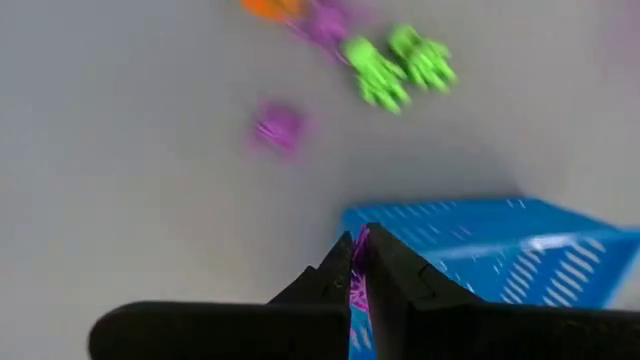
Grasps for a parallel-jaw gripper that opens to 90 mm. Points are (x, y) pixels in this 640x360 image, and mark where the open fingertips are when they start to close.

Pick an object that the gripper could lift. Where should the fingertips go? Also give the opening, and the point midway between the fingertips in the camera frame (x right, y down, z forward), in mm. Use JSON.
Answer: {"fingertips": [[380, 2], [412, 119]], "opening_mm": 54, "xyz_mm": [33, -52, 143]}

